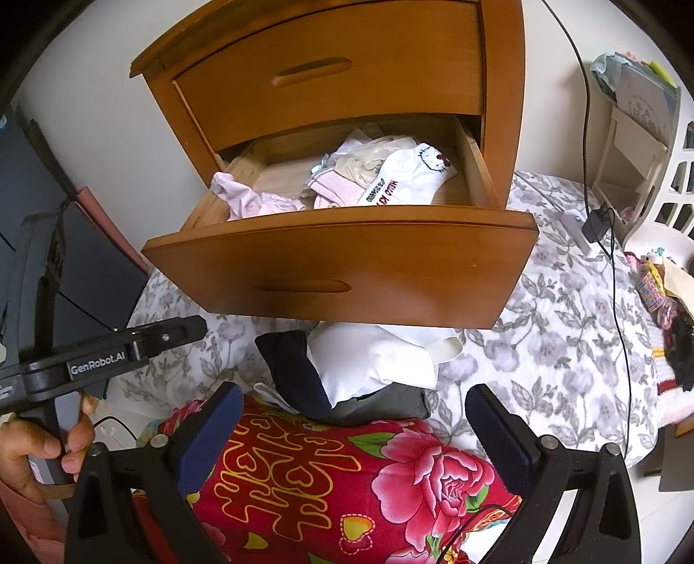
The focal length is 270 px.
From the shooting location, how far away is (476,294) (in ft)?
0.686

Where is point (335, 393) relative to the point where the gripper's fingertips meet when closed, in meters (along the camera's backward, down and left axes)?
(-0.138, 0.056, 0.019)

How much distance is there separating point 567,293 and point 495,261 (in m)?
0.349

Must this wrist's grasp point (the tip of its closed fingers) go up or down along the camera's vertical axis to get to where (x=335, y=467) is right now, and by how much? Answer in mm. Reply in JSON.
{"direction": "down", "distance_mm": 96}

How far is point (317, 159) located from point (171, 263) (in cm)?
29.8

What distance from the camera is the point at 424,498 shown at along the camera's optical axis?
17.3 centimetres

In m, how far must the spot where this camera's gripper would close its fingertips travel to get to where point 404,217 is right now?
0.102

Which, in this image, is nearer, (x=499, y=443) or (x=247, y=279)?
(x=499, y=443)

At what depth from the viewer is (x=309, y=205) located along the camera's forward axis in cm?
33.6

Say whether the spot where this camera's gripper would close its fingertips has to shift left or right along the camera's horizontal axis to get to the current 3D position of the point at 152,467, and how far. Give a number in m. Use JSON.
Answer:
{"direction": "left", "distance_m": 0.061}

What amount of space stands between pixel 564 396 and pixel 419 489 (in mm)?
289

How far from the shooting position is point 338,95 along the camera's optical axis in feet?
0.792

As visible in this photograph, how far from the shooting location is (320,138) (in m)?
0.395

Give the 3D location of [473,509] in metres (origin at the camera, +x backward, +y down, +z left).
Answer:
(-0.196, 0.214, -0.127)

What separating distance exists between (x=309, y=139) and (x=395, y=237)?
0.348 metres

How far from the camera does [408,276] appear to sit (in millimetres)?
206

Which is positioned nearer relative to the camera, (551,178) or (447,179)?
(447,179)

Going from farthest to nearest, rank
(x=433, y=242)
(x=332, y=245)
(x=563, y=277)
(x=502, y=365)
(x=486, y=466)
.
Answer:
(x=563, y=277) > (x=502, y=365) > (x=486, y=466) > (x=332, y=245) > (x=433, y=242)

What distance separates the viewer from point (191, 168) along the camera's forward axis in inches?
30.06

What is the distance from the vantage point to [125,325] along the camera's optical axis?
3.802ft

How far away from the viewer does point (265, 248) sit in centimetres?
20.5

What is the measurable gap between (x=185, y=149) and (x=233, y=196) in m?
0.211

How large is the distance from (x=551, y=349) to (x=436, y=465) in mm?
285

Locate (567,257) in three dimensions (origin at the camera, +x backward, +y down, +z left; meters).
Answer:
(-0.402, -0.096, -0.434)

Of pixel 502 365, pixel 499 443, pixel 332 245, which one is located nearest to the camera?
pixel 499 443

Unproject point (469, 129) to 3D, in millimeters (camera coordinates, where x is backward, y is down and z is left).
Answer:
(-279, -238, -159)

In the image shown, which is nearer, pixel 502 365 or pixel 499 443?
pixel 499 443
